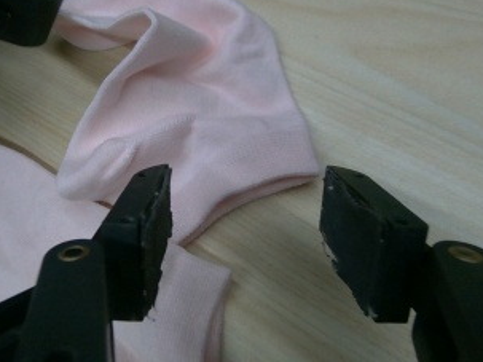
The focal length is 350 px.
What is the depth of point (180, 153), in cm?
13.5
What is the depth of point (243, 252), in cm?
13.0
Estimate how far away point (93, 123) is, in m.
0.14
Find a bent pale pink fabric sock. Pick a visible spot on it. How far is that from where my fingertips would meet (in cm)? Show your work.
Where the fingertips would meet: at (243, 190), depth ≈ 11.2 cm
Bent pale pink fabric sock: at (195, 110), depth ≈ 14.3 cm
Forward = object depth - fingertip depth = 14.3 - 11.2 = 3.1 cm
Right of the fingertips ≈ -1.7 cm
Down from the fingertips ≈ -3.1 cm
Straight-line distance = sqrt(forward^2 + right^2 + down^2) = sqrt(3.1^2 + (-1.7)^2 + (-3.1)^2) = 4.7 cm
